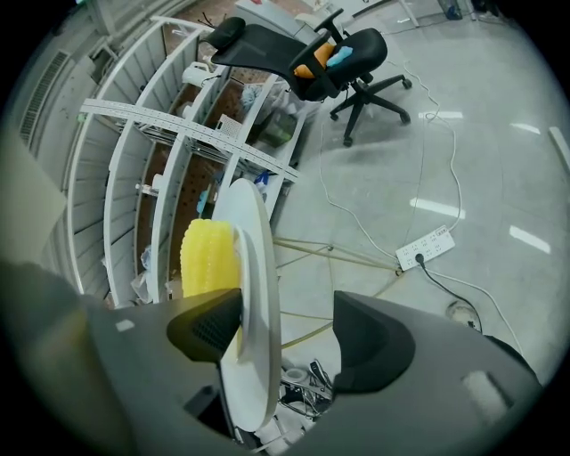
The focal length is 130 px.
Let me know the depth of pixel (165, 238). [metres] ~1.065 m
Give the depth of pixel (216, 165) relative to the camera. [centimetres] ~133.8 cm
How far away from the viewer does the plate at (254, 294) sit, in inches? ~3.2 in
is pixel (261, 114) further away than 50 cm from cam Yep
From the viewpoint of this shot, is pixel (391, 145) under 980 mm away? Yep
